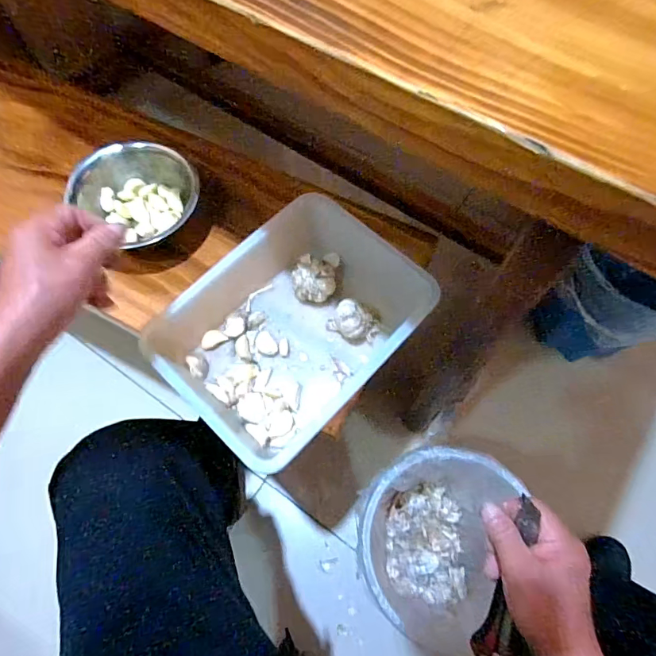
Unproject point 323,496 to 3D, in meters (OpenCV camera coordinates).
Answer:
(-0.008, 0.318, 0.839)

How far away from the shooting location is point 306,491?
0.842 meters

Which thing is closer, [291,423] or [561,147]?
[561,147]

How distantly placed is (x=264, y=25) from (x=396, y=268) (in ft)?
1.002

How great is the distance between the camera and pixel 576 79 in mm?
224

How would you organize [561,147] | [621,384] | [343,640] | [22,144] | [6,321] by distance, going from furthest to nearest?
[621,384], [343,640], [22,144], [6,321], [561,147]

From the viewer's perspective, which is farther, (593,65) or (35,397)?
(35,397)

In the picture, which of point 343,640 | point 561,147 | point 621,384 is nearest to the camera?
point 561,147

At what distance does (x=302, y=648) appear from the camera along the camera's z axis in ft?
2.476

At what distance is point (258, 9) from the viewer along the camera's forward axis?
0.252 meters

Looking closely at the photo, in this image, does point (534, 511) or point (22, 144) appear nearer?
point (534, 511)

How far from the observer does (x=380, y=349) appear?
0.490 metres

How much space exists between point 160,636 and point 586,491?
37.25 inches

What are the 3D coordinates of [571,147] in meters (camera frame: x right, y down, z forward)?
(0.114, -0.084, 0.207)

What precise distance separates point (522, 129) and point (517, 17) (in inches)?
3.32

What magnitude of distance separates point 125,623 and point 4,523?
25.86 inches

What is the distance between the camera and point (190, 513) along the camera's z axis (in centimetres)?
46.3

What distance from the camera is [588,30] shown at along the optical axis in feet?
0.780

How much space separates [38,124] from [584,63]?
76.2 centimetres

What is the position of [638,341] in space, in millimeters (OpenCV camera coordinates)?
(574, 26, 823)

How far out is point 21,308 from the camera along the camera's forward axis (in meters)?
0.301

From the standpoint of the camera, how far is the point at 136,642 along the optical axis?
0.399 meters

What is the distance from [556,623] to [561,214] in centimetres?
29.4
